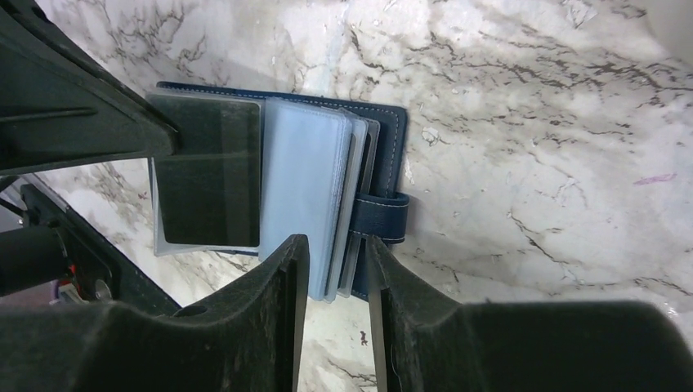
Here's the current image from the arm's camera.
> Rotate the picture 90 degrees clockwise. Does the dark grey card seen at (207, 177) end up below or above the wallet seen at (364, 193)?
Above
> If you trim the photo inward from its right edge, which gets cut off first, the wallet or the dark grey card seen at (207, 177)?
The wallet
